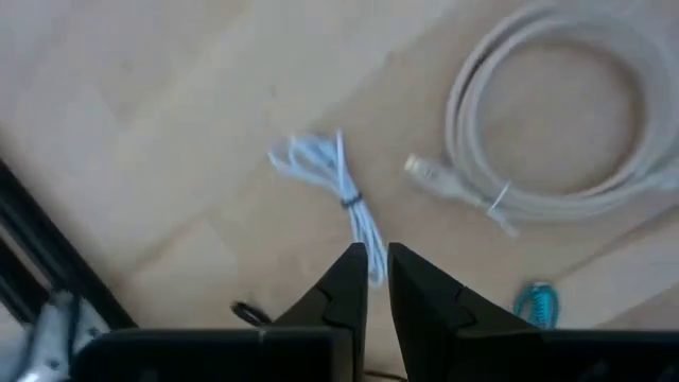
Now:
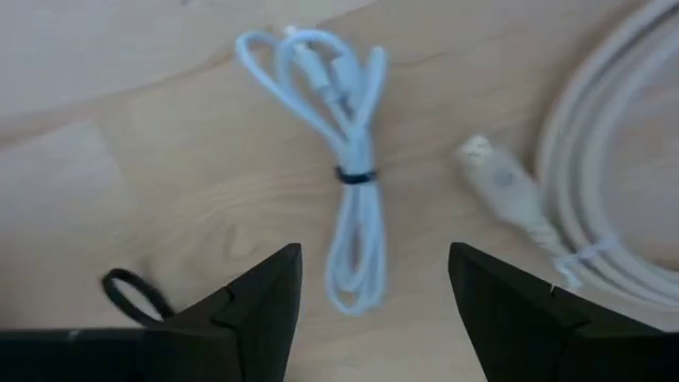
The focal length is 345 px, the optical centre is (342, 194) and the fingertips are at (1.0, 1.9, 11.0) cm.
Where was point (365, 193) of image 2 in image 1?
[358, 208]
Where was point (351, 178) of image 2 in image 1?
[348, 203]
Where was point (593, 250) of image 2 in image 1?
[501, 197]
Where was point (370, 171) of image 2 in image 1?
[356, 195]
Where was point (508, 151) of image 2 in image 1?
[433, 157]
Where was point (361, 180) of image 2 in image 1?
[353, 202]
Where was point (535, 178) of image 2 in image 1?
[451, 167]
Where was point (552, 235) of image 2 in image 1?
[476, 196]
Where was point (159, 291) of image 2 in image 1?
[260, 308]
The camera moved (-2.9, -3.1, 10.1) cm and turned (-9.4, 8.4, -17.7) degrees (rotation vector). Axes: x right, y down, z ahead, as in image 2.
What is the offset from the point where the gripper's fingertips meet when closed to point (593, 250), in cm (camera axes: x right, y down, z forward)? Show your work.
Same point in image 1: (501, 197)
Lens distortion: small
Without the rotation = (501, 197) rotated by (9.4, -8.4, 17.7) degrees = (445, 181)
Shift in x = 445 - 593 = -148 px
Pixels from centre = 445 - 342 = 103 px
Depth = (focal length · move right - pixels from centre · move ahead) / shift = (345 · (-2.9) - 103 · 10.1) / (-148) = (-1000.5 - 1040.3) / (-148) = -2040.8 / (-148) = 13.8 cm
Right of the camera ≈ 10.2 cm
Down from the camera ≈ 2.3 cm
From the fingertips = (right, down, depth) - fingertips = (10.2, 2.3, 13.8) - (1.0, 1.9, 11.0) = (9.2, 0.4, 2.8) cm
Between the fingers? no
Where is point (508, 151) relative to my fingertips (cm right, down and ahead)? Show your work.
Same point in image 1: (433, 157)
Lens distortion: small
Without the rotation = (433, 157) rotated by (9.4, -8.4, 17.7) degrees = (398, 123)
Shift in x = 398 - 508 = -110 px
Pixels from centre = 398 - 342 = 56 px
Depth = (focal length · move right - pixels from centre · move ahead) / shift = (345 · (-2.9) - 56 · 10.1) / (-110) = (-1000.5 - 565.6) / (-110) = -1566.1 / (-110) = 14.2 cm
Right of the camera = (x - centre x) · depth / focal length = (508 - 342) · 14.2 / 345 = 6.8 cm
Down from the camera = (y - centre y) · depth / focal length = (151 - 194) · 14.2 / 345 = -1.8 cm
From the fingertips = (right, down, depth) - fingertips = (6.8, -1.8, 14.2) - (1.0, 1.9, 11.0) = (5.8, -3.7, 3.2) cm
Between the fingers? no
